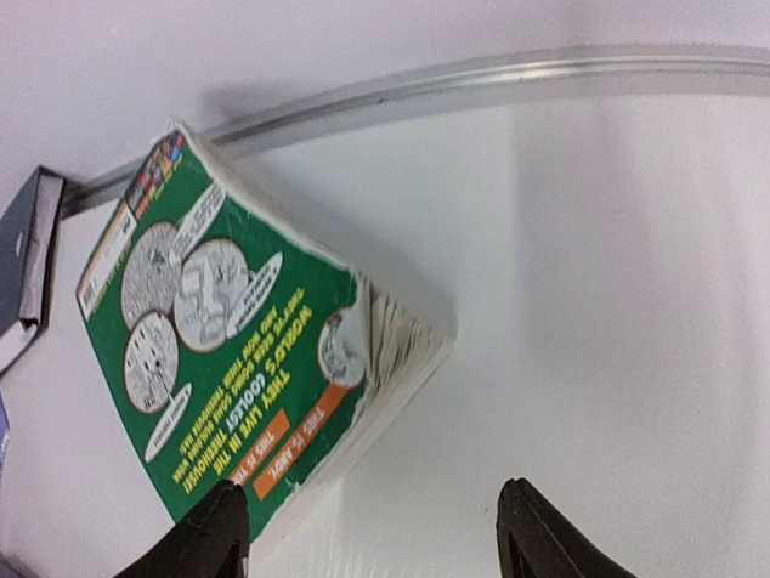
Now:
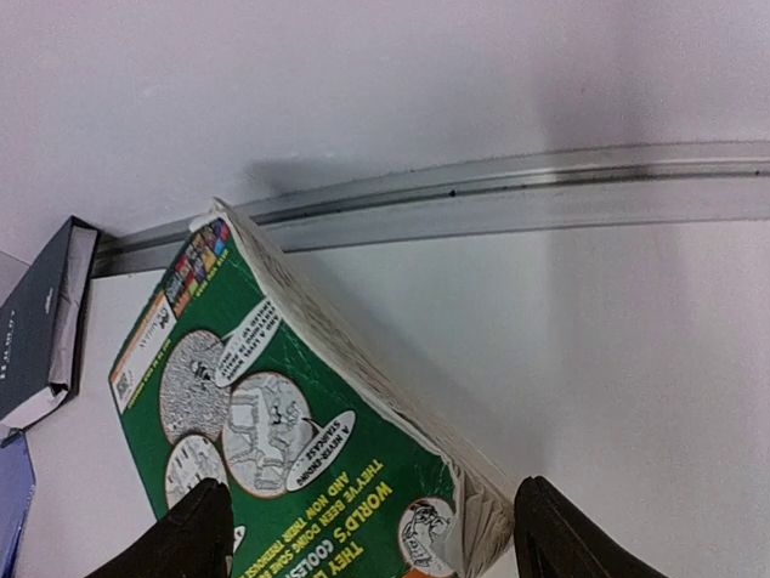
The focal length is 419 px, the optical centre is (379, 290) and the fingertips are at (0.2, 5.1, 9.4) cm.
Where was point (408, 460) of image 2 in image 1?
[324, 281]
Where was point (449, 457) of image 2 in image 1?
[356, 268]
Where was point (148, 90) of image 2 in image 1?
[115, 29]
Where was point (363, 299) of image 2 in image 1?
[303, 186]
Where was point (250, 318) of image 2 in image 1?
[200, 201]
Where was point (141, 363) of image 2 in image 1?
[105, 269]
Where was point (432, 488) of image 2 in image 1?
[344, 300]
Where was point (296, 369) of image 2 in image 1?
[236, 231]
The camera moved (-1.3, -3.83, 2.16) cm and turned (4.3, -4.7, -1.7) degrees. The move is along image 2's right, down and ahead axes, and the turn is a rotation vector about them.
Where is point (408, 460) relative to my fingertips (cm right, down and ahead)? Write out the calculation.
In image 1: (324, 281)
Lens distortion: small
With the camera's turn undone = (324, 281) rotated by (-4.3, 4.7, 1.7) degrees = (358, 311)
Disparity in y = 311 - 460 = -149 px
Pixels from centre = 311 - 290 = 21 px
Depth = (focal length · move down - pixels from centre · move ahead) / disparity = (419 · (-3.83) - 21 · 2.16) / (-149) = (-1604.77 - 45.36) / (-149) = -1650.13 / (-149) = 11.1 cm
Right of the camera ≈ 0.8 cm
Down from the camera ≈ 4.8 cm
From the fingertips = (right, down, depth) - fingertips = (0.8, 4.8, 11.1) - (0.2, 5.1, 9.4) = (0.6, -0.3, 1.7) cm
Between the fingers? no
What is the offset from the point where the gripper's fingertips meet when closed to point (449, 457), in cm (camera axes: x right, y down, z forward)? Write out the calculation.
In image 1: (356, 268)
Lens distortion: small
With the camera's turn undone = (356, 268) rotated by (-4.3, 4.7, 1.7) degrees = (391, 299)
Disparity in y = 299 - 457 = -158 px
Pixels from centre = 299 - 290 = 9 px
Depth = (focal length · move down - pixels from centre · move ahead) / disparity = (419 · (-3.83) - 9 · 2.16) / (-158) = (-1604.77 - 19.44) / (-158) = -1624.21 / (-158) = 10.3 cm
Right of the camera ≈ 1.8 cm
Down from the camera ≈ 4.4 cm
From the fingertips = (right, down, depth) - fingertips = (1.8, 4.4, 10.3) - (0.2, 5.1, 9.4) = (1.6, -0.7, 0.9) cm
Between the fingers? maybe
